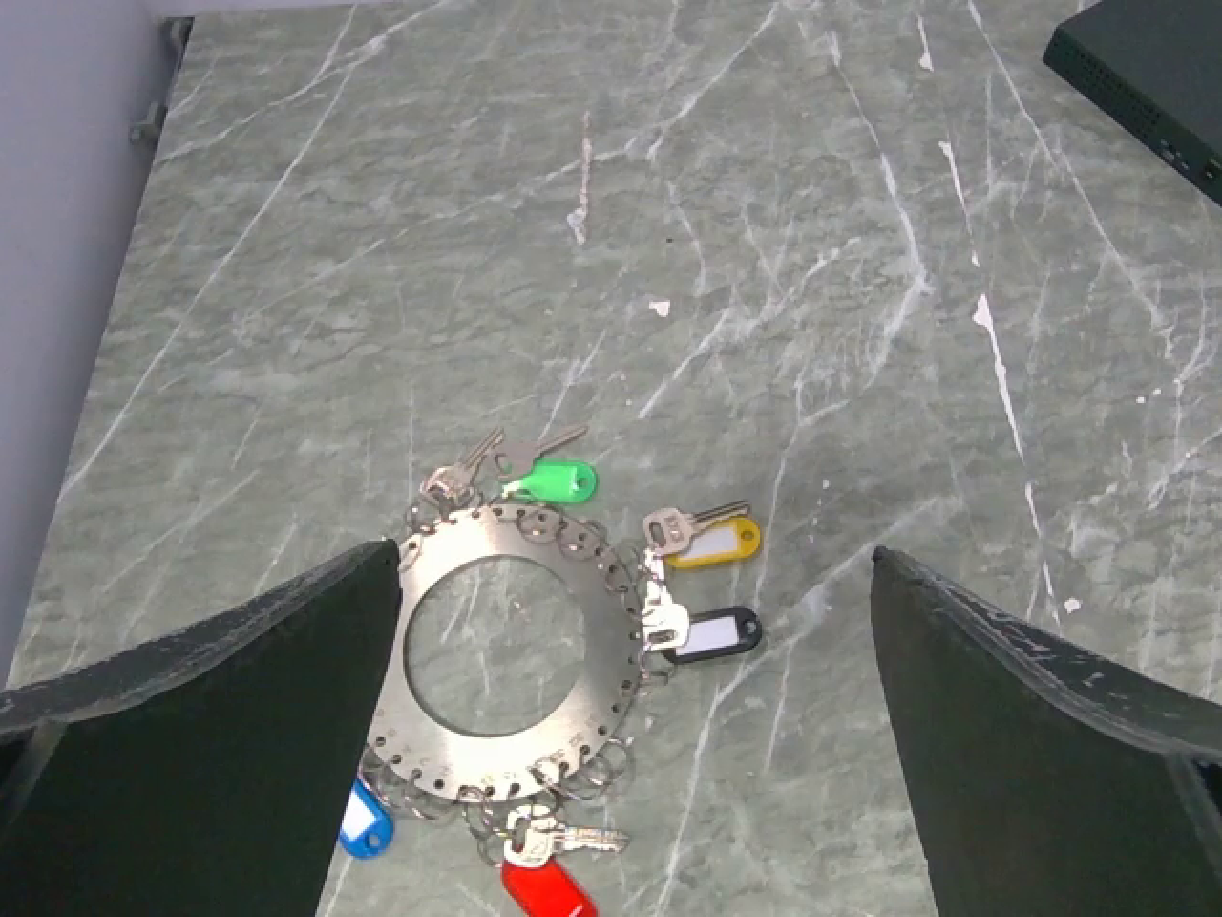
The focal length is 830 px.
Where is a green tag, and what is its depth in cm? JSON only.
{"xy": [558, 482], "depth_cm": 41.9}
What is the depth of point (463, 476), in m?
0.426
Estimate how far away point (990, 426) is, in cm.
42.5
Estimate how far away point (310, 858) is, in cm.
11.3
